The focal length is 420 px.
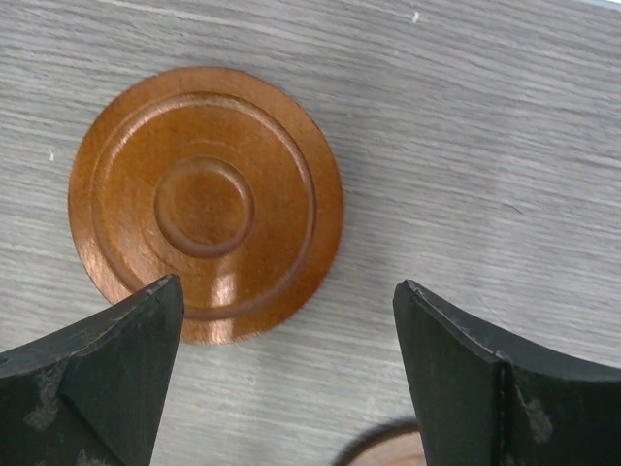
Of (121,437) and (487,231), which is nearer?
(121,437)

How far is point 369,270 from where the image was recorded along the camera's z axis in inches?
7.10

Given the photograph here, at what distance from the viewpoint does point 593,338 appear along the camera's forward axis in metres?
0.19

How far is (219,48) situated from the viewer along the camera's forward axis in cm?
17.0

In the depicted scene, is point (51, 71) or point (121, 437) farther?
point (51, 71)

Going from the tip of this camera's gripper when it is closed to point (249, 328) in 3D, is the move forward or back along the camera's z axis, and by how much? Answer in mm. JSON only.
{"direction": "forward", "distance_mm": 24}

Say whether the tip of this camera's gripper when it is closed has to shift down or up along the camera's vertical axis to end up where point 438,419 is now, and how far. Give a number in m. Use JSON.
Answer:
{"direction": "down", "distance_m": 0.027}

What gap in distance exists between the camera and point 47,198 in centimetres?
17.3

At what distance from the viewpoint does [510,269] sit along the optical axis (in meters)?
0.18

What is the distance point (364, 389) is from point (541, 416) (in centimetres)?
13.1

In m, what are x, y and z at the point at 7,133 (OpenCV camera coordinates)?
(-0.127, -0.042, 0.170)

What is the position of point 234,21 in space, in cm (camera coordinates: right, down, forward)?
(-3.1, -8.6, 16.9)

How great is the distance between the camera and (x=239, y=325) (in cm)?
17.3

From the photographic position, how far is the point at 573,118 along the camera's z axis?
0.580 ft

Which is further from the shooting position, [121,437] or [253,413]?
[253,413]

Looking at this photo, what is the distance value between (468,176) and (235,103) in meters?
0.10

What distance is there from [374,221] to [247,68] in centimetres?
8.2

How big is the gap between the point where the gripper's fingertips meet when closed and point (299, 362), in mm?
50

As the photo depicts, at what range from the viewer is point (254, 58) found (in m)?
0.17

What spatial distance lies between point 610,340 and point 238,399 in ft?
0.54

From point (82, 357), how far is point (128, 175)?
0.10 m

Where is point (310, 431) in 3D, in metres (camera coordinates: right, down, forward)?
(0.000, 0.089, 0.186)

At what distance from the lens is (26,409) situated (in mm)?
62

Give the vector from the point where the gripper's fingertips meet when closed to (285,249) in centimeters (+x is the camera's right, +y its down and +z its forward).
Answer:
(-0.2, -1.3, 2.2)

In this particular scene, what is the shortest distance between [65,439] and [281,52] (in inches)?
5.96
